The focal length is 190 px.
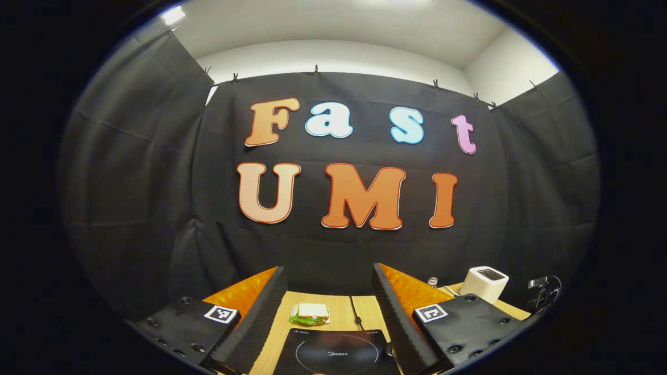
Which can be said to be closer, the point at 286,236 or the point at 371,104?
the point at 286,236

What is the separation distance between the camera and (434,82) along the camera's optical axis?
93.4 cm

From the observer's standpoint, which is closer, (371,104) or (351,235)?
(351,235)

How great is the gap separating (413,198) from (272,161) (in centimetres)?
71.9

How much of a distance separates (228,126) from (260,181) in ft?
1.51

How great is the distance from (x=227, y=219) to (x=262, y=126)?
23.69 inches

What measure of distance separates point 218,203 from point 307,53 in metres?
1.50

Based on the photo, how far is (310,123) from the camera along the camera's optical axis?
2.900 ft

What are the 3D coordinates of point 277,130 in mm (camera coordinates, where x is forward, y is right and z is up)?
(886, -296, 344)

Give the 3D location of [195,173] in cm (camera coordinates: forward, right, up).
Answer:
(77.4, -74.6, 8.4)

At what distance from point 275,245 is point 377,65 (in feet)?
5.38

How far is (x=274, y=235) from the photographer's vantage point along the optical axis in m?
0.80

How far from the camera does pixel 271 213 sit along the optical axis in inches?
32.13

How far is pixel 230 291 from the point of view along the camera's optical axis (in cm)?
8.5

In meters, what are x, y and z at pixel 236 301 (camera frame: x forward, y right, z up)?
(0.076, -0.056, -0.078)

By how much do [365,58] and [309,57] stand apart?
18.95 inches

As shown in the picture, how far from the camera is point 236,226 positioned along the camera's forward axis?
0.82m

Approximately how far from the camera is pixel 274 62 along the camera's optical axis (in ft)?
3.60

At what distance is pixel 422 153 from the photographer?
0.84m

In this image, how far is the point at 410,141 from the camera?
0.85m
